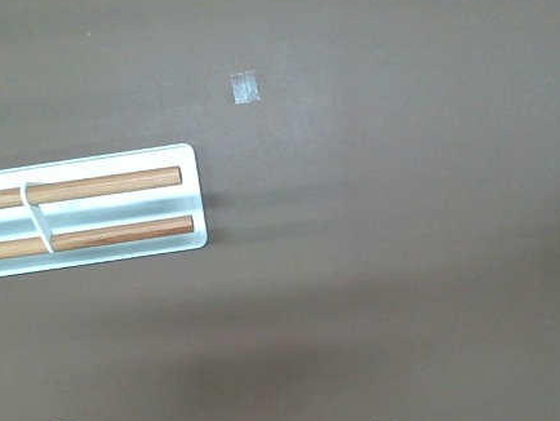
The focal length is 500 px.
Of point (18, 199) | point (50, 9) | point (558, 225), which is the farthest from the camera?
point (558, 225)

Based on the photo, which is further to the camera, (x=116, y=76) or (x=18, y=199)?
(x=116, y=76)

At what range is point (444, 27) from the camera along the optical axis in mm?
516

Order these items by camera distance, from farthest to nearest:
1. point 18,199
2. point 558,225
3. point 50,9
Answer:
1. point 558,225
2. point 50,9
3. point 18,199

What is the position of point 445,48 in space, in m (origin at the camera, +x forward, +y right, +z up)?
(0.516, 0.165, 0.161)

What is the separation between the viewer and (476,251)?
0.527 metres

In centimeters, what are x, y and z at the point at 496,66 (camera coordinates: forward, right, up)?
(52.0, 21.7, 14.4)

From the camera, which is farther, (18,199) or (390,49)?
(390,49)

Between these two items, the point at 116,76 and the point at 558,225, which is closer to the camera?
the point at 116,76

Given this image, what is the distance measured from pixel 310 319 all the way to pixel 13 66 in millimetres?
392

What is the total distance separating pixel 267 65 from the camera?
507mm

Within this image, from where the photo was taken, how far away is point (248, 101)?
1.664 ft

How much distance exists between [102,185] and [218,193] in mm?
155

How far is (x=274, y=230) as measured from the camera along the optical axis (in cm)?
51.4

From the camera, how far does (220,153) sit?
1.665 feet

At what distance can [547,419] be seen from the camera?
0.540m

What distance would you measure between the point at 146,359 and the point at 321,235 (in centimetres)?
22.5

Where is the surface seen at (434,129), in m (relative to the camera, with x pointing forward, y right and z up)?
(0.519, 0.156, 0.081)

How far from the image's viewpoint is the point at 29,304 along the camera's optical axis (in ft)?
1.645

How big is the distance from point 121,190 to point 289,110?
0.204 metres

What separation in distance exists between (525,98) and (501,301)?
210 mm

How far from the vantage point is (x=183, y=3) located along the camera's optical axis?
0.500 metres

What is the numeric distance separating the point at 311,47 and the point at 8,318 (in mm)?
416
